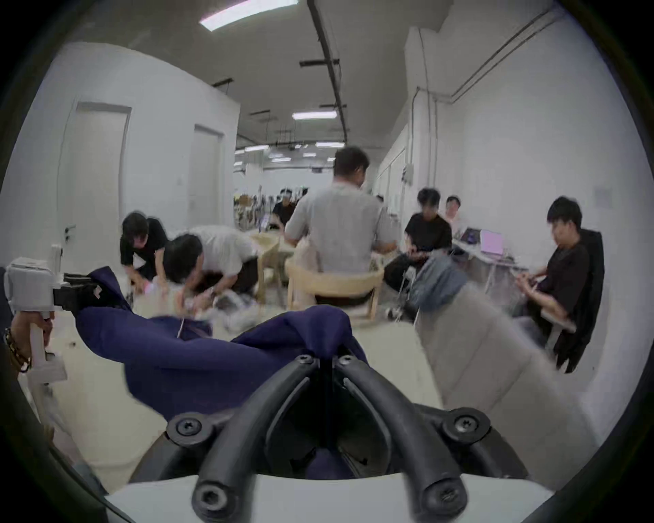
**Question:** Estimate the distance from the camera to the point at [173, 220].
A: 3653 mm
B: 2272 mm
**Answer:** B

**Question:** Estimate the distance from the camera to the point at [356, 283].
A: 921 mm
B: 245 mm
C: 381 mm
D: 592 mm
**Answer:** A

**Question:** Estimate the distance from the camera to the point at [370, 282].
A: 1760 mm
B: 972 mm
**Answer:** B

**Question:** Estimate the distance from the camera to the point at [211, 131].
A: 1213 mm
B: 572 mm
C: 2576 mm
D: 269 mm
**Answer:** C

**Question:** Estimate the distance from the camera to the point at [467, 402].
A: 692 mm
B: 317 mm
C: 3291 mm
D: 1509 mm
**Answer:** B

**Question:** Estimate the distance from the camera to the point at [308, 227].
A: 2878 mm
B: 2040 mm
C: 1025 mm
D: 1446 mm
**Answer:** C

